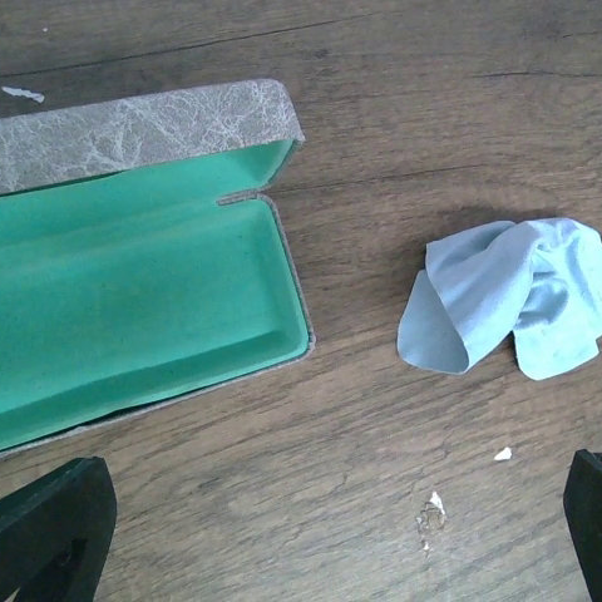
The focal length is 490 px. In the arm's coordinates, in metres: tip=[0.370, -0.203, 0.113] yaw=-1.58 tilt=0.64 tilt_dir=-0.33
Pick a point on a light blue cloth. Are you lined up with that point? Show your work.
Light blue cloth: pixel (542, 281)
Where the gripper would land if lowered vertically: (281, 435)
Gap right in the picture: about 0.112 m
Gap up in the picture: about 0.063 m
Picture right, in the arm's axes = (cos(yaw), sin(yaw)) = (cos(-1.58), sin(-1.58)) = (-0.009, -1.000)
Picture up, in the arm's axes = (-sin(yaw), cos(yaw)) = (1.000, -0.009)
Move = gap right * picture right + gap up * picture up = 0.112 * (-0.009, -1.000) + 0.063 * (1.000, -0.009) = (0.062, -0.113) m
New position = tip + move = (0.370, -0.203) + (0.062, -0.113) = (0.432, -0.316) m
Distance to move = sqrt(0.062^2 + (-0.113)^2) = 0.129 m
Lined up (within 0.02 m)? 0.129 >= 0.02, so no
